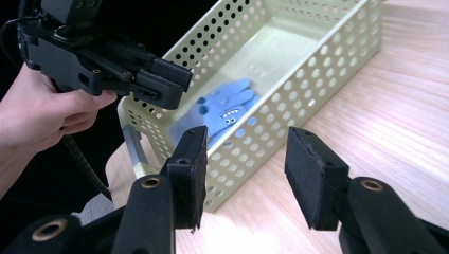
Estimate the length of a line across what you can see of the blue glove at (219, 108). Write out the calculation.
Actual size: about 13.4 cm
Edge pixels: (171, 139), (250, 89)
Apparent size = sqrt((250 - 171)^2 + (139 - 89)^2) = 93 px
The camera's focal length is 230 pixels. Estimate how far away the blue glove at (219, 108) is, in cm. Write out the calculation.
Distance = focal length * actual size / apparent size = 230 * 13.4 / 93 = 33.1 cm
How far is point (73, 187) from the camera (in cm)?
114.9
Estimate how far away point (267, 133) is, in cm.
22.7
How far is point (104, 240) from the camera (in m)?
0.061
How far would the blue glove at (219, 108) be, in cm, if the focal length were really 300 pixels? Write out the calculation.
Distance = focal length * actual size / apparent size = 300 * 13.4 / 93 = 43.2 cm
